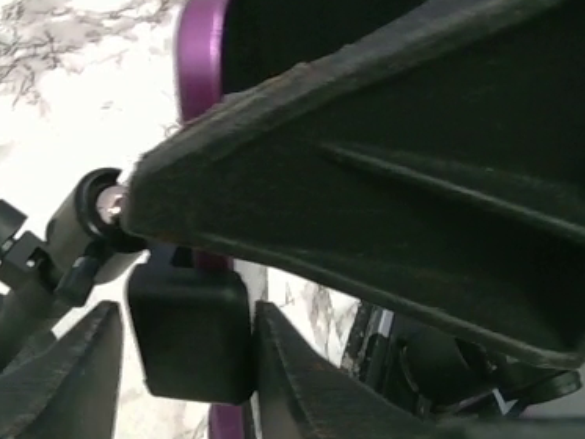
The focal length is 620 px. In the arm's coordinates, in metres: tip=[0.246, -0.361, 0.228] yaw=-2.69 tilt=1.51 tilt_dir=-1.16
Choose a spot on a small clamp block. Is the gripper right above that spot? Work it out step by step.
Small clamp block: pixel (190, 364)
Going straight down, the gripper lands at: (187, 316)
Error right in the image ≈ -0.004 m
Error up in the image ≈ -0.017 m
Image right, in the arm's axes = (cos(yaw), sin(yaw)) = (cos(-2.69), sin(-2.69)) = (-0.900, -0.436)
Image up, in the arm's axes = (-sin(yaw), cos(yaw)) = (0.436, -0.900)
Move = error right × image right + error up × image up = -0.004 × (-0.900, -0.436) + (-0.017) × (0.436, -0.900) = (-0.004, 0.017) m
Goal = tip + move = (0.246, -0.361) + (-0.004, 0.017) = (0.242, -0.344) m
Distance to move = √((-0.004)² + 0.017²) = 0.017 m
Lined up (within 0.02 m)? 0.017 < 0.02, so yes
